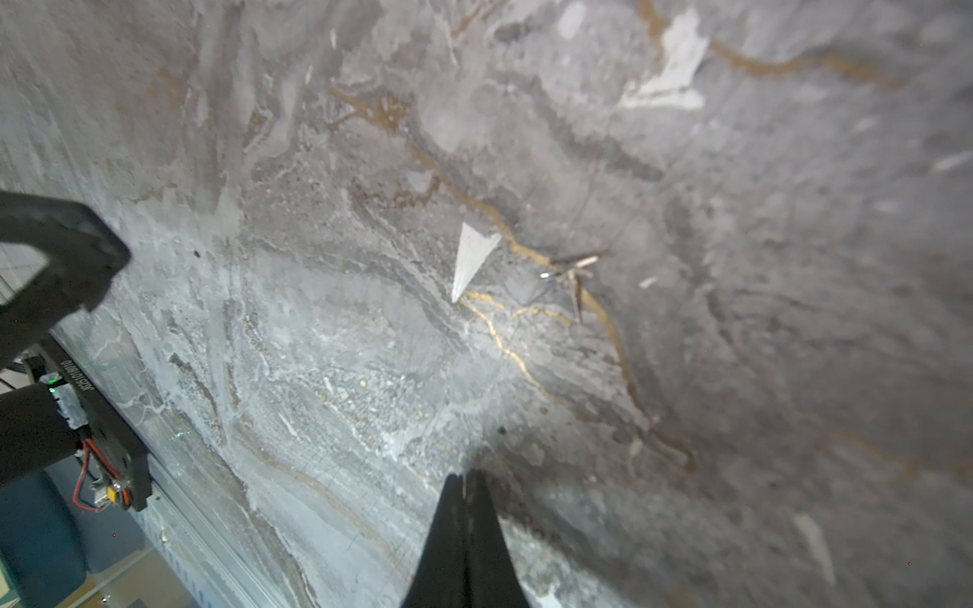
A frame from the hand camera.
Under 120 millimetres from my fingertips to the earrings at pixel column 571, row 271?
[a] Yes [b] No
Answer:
[a] Yes
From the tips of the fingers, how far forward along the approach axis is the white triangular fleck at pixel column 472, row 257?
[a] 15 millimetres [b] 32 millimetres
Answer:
[a] 15 millimetres
